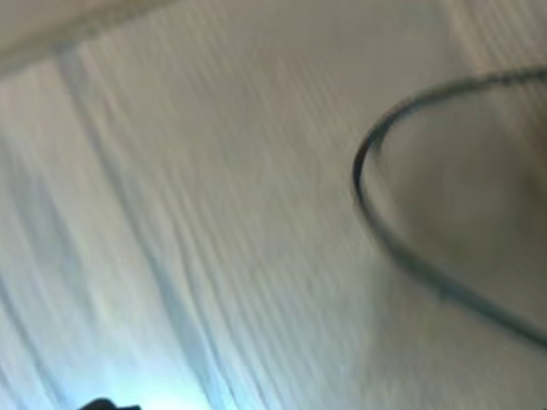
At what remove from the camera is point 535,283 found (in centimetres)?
25.2

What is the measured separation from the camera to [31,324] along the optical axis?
270 millimetres

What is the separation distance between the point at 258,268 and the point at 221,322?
0.031 metres

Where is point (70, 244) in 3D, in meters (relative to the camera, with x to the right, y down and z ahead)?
(-0.096, 0.020, 0.278)

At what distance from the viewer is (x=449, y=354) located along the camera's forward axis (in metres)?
0.249

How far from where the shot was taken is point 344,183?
0.894ft

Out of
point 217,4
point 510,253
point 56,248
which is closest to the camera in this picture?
point 510,253

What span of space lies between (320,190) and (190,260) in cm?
7.1

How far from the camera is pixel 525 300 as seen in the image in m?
0.251

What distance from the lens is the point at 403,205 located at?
0.876ft

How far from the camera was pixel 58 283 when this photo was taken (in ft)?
0.898

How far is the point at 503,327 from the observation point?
0.817 feet

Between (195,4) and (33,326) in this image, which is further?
(195,4)

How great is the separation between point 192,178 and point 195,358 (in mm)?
87

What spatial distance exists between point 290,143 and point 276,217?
39 millimetres

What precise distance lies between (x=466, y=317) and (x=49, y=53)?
0.248 metres

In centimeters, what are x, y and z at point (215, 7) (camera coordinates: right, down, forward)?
(-2.9, -10.3, 30.0)

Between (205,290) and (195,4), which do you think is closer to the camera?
(205,290)

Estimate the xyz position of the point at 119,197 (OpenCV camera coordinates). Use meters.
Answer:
(-0.074, -0.003, 0.281)

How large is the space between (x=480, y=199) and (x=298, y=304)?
104 mm

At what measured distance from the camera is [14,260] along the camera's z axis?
0.913 feet

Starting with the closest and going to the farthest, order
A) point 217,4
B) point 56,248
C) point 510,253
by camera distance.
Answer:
point 510,253 < point 56,248 < point 217,4

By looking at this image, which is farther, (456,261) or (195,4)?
(195,4)
